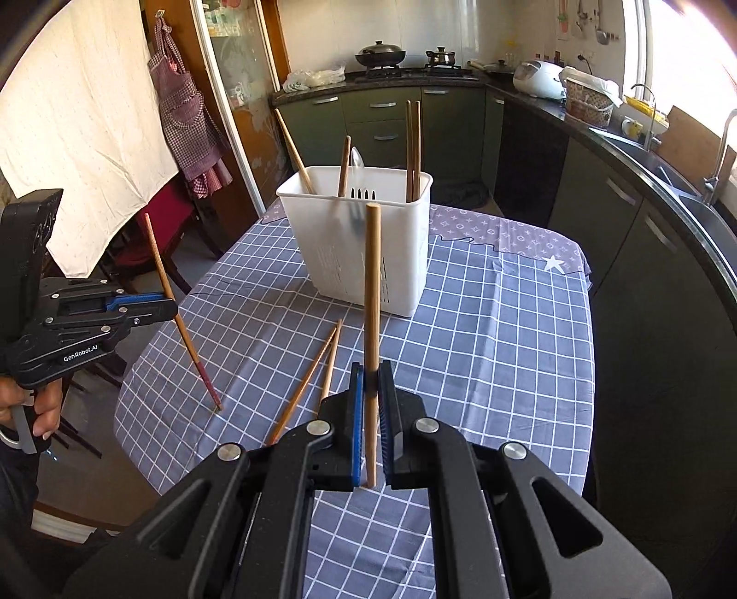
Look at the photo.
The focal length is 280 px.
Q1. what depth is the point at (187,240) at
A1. 183.2 centimeters

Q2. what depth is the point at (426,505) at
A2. 20.1 centimeters

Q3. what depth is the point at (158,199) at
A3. 100.6 centimeters

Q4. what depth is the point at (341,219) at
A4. 24.4 centimeters

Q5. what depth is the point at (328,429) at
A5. 7.9 centimeters

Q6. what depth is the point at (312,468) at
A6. 6.7 centimeters

